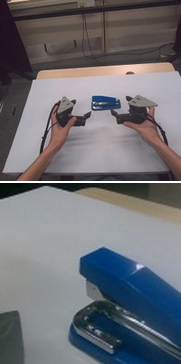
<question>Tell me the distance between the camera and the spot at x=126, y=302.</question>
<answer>The depth is 7.7 inches.</answer>
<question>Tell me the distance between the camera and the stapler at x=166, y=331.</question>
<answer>The depth is 7.1 inches.</answer>
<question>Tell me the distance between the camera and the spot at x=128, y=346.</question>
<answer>The depth is 8.0 inches.</answer>
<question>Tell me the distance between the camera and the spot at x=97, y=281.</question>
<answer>The depth is 8.3 inches.</answer>
